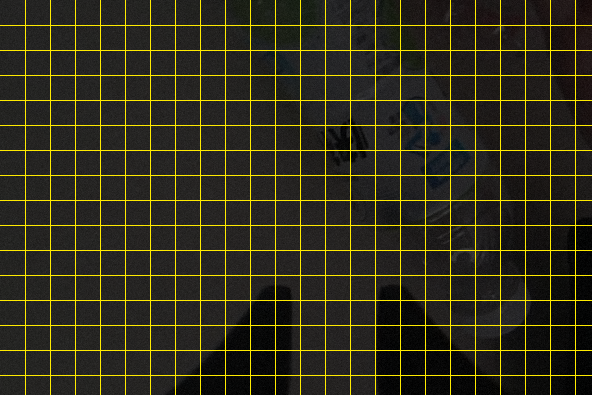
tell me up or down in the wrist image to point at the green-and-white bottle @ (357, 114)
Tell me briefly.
Should be up.
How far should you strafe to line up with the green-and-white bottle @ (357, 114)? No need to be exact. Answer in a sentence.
That's 1 centimeter to the right.
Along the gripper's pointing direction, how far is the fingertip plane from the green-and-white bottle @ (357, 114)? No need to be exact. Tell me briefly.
Around 12 centimeters to go.
